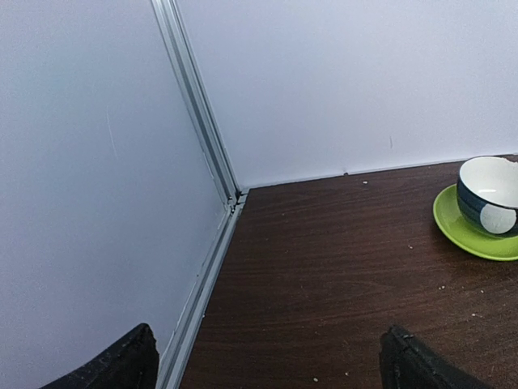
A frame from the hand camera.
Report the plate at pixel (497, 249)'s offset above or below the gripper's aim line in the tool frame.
down by 51 millimeters

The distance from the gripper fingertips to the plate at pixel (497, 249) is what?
284 millimeters

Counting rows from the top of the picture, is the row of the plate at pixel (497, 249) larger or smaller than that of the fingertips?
smaller

